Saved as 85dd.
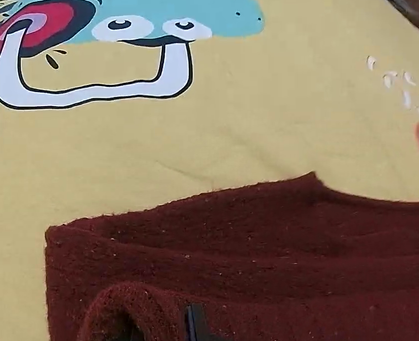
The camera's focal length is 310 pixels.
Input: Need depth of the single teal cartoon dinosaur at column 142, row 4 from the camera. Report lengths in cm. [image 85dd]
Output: 45.0 centimetres.
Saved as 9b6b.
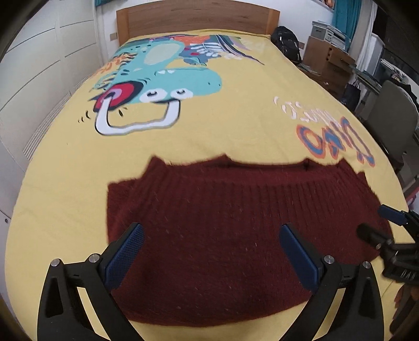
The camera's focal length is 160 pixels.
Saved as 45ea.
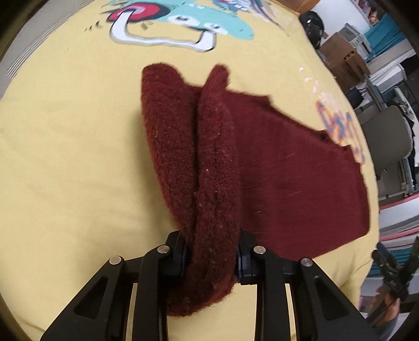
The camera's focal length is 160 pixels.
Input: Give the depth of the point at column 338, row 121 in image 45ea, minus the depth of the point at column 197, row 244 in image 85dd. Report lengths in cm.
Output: 18.2 centimetres.
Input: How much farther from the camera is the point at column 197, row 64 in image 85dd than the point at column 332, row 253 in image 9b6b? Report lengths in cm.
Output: 17.5 centimetres.
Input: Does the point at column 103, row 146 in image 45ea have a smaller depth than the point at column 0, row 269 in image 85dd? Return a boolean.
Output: True
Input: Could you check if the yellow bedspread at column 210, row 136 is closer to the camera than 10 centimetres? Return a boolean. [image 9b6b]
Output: False
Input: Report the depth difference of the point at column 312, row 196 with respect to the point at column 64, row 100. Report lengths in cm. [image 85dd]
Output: -5.9 centimetres.
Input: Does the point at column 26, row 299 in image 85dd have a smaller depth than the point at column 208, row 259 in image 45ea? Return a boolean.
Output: False
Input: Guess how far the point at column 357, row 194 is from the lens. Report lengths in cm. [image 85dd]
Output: 24.9 centimetres.
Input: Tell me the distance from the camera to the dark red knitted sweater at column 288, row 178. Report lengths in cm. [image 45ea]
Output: 19.3 centimetres.
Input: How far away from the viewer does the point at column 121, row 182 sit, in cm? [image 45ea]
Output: 15.2 centimetres.
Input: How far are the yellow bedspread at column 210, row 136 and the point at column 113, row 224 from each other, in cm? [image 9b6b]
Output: 23.8 centimetres.
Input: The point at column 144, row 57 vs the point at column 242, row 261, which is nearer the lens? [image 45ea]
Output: The point at column 242, row 261.
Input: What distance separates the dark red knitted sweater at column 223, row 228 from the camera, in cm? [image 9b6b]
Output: 18.9 centimetres.
